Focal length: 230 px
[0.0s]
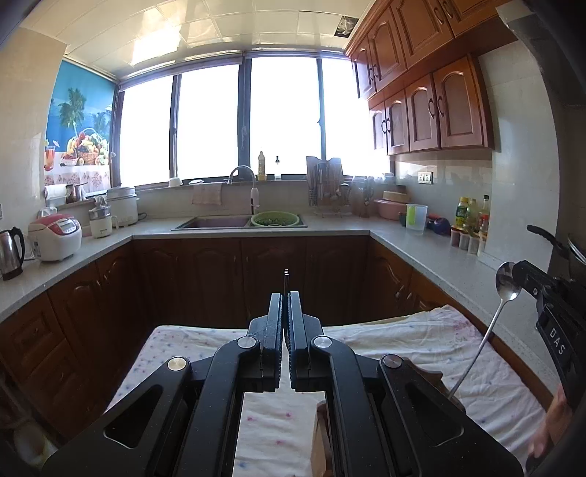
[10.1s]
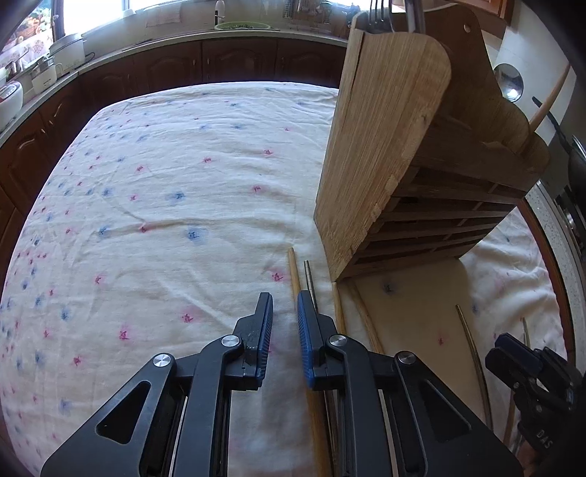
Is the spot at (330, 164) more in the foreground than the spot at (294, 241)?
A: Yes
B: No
A
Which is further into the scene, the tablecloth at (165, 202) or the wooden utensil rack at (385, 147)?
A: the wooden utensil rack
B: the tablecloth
B
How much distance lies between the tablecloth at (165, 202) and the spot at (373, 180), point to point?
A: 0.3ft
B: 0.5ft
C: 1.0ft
B
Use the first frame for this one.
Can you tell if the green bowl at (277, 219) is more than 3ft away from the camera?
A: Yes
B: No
A
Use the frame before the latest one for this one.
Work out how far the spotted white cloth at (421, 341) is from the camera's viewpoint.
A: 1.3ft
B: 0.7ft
A
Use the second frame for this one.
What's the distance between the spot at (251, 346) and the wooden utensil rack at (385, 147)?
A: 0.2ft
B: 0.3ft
B
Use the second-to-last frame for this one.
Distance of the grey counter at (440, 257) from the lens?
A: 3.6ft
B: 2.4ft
B
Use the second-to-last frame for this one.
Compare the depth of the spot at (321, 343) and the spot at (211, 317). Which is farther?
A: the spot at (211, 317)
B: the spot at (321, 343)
A
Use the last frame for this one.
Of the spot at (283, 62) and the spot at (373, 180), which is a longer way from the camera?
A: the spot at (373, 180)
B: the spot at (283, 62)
B
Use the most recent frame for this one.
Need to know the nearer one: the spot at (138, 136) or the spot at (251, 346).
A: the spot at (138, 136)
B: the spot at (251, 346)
B
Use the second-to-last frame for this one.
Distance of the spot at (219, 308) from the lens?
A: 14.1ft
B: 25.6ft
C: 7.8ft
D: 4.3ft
D
